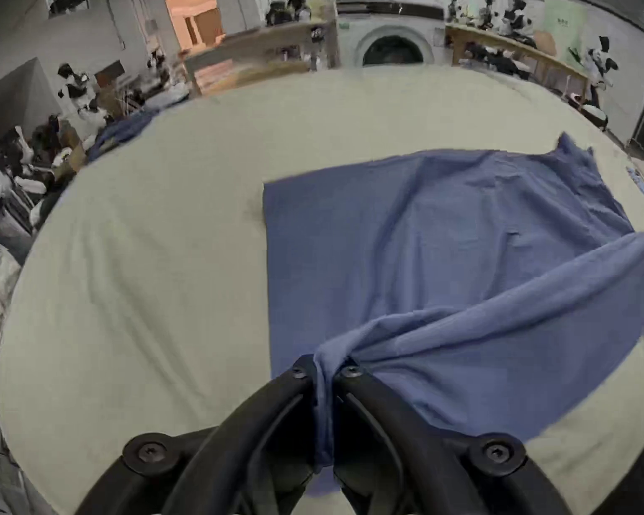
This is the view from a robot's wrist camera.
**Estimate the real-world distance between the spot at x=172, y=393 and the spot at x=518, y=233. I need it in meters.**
0.360

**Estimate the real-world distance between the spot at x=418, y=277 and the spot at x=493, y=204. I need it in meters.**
0.137

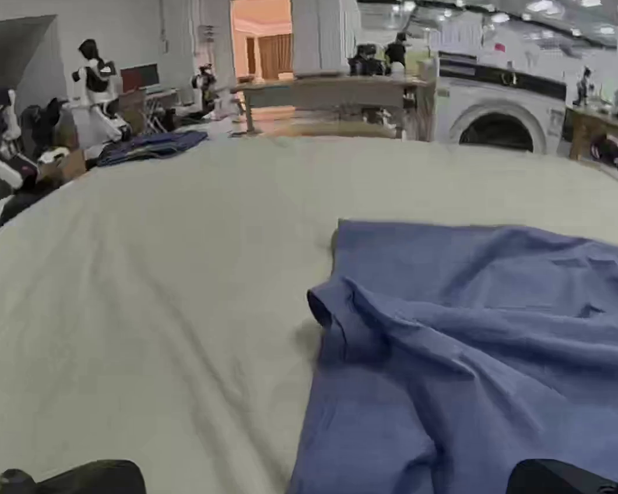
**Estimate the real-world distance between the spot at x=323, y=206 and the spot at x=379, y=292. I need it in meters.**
0.207

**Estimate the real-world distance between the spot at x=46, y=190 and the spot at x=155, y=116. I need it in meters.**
2.123

